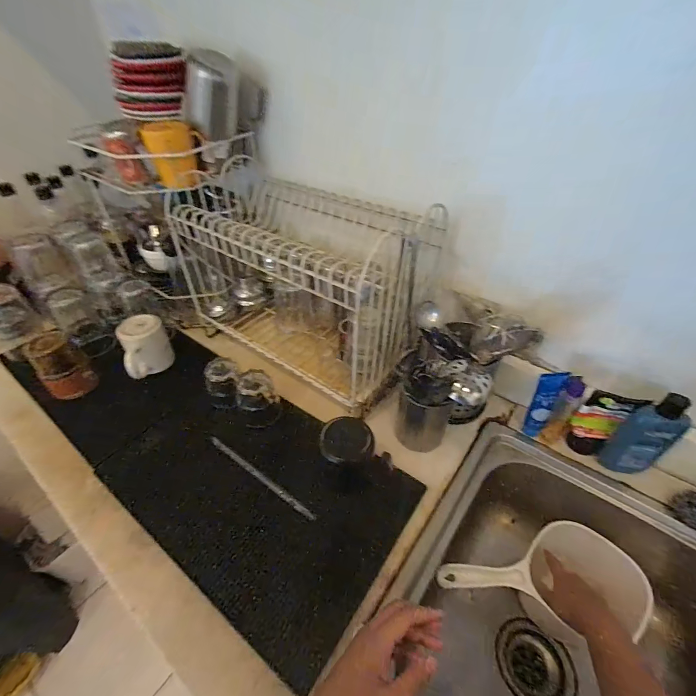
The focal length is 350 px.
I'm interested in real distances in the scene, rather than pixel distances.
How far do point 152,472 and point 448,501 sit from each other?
45.1 cm

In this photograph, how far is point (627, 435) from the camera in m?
0.52

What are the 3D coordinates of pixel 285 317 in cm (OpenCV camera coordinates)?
(-12.3, -5.6, 68.6)

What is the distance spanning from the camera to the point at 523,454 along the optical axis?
0.58 metres

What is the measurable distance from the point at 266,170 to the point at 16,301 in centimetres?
55.0

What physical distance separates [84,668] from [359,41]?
1691mm

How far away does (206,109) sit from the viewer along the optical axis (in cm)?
61.6

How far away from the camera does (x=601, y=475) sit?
1.835ft

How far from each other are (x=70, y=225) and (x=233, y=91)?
0.44 meters

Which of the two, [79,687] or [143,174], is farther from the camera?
[79,687]

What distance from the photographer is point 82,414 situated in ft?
2.19

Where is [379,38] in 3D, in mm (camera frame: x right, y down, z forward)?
(49, -496, 587)

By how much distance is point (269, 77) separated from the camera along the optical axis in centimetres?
64.0

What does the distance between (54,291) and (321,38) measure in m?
0.69

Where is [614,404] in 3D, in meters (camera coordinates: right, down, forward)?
(0.383, 0.083, 0.522)

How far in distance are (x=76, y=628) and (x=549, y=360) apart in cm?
150.7

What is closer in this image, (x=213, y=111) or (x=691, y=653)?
(x=691, y=653)

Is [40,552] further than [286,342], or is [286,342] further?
[40,552]

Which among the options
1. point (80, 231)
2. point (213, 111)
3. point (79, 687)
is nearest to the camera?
point (213, 111)

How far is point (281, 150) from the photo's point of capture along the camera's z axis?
698 millimetres

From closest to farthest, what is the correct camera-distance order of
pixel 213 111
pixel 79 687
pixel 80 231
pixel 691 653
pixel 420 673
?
1. pixel 420 673
2. pixel 691 653
3. pixel 213 111
4. pixel 80 231
5. pixel 79 687

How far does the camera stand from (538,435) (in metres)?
0.60

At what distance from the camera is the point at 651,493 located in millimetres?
531
